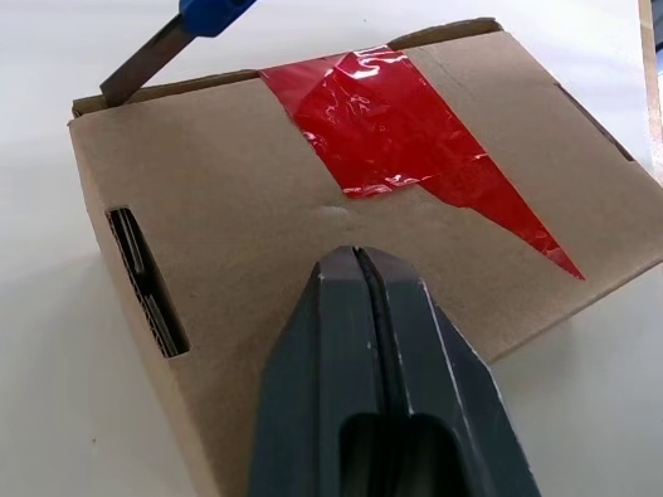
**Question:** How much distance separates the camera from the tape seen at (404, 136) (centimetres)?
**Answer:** 13.8 centimetres

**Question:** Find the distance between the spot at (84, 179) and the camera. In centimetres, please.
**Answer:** 11.3 centimetres

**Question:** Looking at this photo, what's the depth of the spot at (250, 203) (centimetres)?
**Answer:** 11.2 centimetres

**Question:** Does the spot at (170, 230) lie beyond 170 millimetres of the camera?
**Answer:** No

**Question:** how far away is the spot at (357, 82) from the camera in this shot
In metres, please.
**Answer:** 0.147 metres

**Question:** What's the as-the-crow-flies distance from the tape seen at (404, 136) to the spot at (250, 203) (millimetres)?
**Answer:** 51 millimetres

